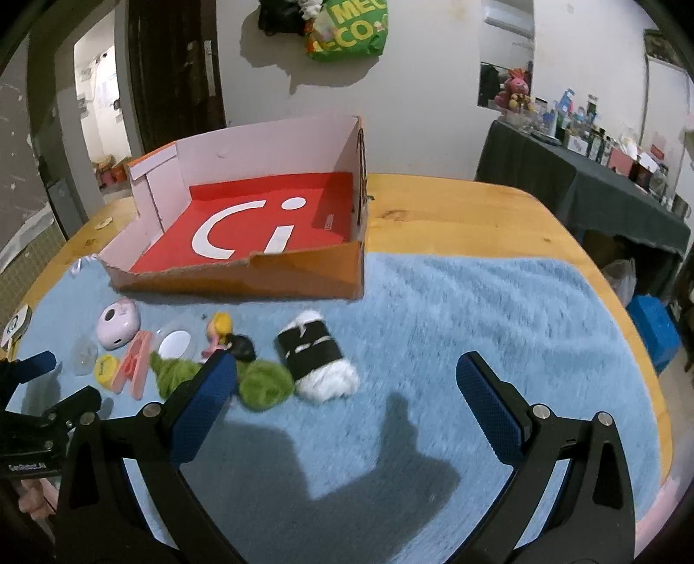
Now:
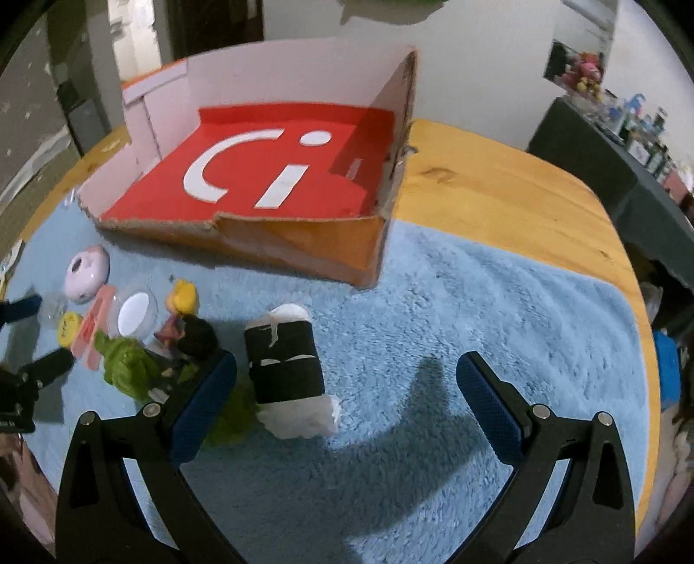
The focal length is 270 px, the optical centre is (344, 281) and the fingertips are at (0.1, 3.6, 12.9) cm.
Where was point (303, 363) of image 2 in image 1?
[326, 344]
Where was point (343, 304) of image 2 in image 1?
[344, 309]
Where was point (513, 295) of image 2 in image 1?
[466, 283]
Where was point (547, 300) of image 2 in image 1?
[495, 281]
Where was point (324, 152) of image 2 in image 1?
[303, 213]
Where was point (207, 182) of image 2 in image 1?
[214, 245]
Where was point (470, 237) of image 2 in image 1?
[426, 252]
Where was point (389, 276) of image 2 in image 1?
[371, 288]
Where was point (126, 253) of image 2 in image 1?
[153, 305]
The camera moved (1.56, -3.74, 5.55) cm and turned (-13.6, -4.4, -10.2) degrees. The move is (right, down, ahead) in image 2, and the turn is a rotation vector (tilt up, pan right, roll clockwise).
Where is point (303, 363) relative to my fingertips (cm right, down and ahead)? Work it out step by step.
Match in image 1: (326, 344)
Lens distortion: small
Without the rotation = (326, 344) rotated by (13.6, 4.4, 10.2) degrees = (342, 277)
Parallax in y = 277 − 363 = -86 px
Pixels from centre = 277 − 281 = -4 px
Depth = (focal length × move down − pixels from centre × move ahead) / parallax = (270 × (-3.74) − (-4) × 5.55) / (-86) = (-1009.8 − (-22.2)) / (-86) = -987.6 / (-86) = 11.5 cm
Right of the camera = (x − centre x) × depth / focal length = (303 − 344) × 11.5 / 270 = -1.7 cm
Down from the camera = (y − centre y) × depth / focal length = (363 − 281) × 11.5 / 270 = 3.5 cm
From the fingertips = (right, down, depth) − fingertips = (-1.7, 3.5, 11.5) − (0.1, 3.6, 12.9) = (-1.8, -0.1, -1.4) cm
Between the fingers? yes
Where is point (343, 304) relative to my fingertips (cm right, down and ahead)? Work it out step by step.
Match in image 1: (344, 309)
Lens distortion: small
Without the rotation = (344, 309) rotated by (13.6, 4.4, 10.2) degrees = (366, 246)
Parallax in y = 246 − 304 = -58 px
Pixels from centre = 246 − 281 = -35 px
Depth = (focal length × move down − pixels from centre × move ahead) / parallax = (270 × (-3.74) − (-35) × 5.55) / (-58) = (-1009.8 − (-194.25)) / (-58) = -815.55 / (-58) = 14.1 cm
Right of the camera = (x − centre x) × depth / focal length = (343 − 344) × 14.1 / 270 = -0.1 cm
Down from the camera = (y − centre y) × depth / focal length = (304 − 281) × 14.1 / 270 = 1.2 cm
From the fingertips = (right, down, depth) − fingertips = (-0.1, 1.2, 14.1) − (0.1, 3.6, 12.9) = (-0.2, -2.4, 1.2) cm
Between the fingers? no
